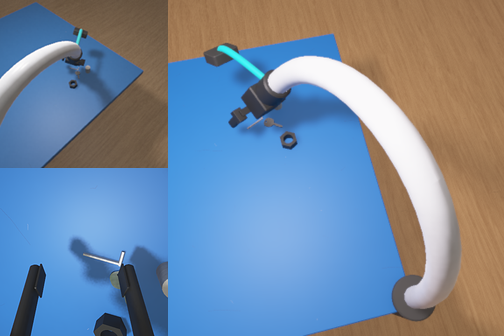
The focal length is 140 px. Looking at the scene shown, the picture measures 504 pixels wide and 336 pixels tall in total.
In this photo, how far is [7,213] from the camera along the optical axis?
19.8 centimetres

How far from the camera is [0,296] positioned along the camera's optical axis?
26.8 cm

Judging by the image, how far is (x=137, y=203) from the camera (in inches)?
5.69

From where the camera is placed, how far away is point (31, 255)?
0.693 feet

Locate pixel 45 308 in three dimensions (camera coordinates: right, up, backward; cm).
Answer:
(-6.6, -9.7, -24.2)

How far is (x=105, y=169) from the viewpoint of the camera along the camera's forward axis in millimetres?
142

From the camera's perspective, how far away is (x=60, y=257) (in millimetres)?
197

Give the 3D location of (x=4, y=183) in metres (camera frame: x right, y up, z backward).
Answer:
(-0.108, 0.093, -0.182)

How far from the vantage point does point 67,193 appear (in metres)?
0.163

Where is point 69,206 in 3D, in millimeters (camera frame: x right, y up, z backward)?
(-17, 56, -167)

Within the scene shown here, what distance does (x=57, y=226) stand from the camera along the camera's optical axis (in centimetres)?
18.1

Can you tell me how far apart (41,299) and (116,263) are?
0.144 meters

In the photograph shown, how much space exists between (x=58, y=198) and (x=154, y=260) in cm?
13.4

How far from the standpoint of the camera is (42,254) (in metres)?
0.204
